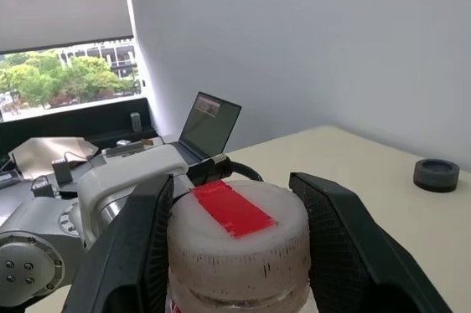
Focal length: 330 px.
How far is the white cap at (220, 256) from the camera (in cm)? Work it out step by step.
True size: about 3.4 cm
Endpoints: (169, 259), (308, 252)
Size in the image = sqrt((308 - 169)^2 + (259 - 252)^2) = 139 px
Depth = focal length * true size / size in the image = 330 * 3.4 / 139 = 8.1 cm
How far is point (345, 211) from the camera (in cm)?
7.2
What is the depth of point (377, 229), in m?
0.067
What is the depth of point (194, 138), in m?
1.003
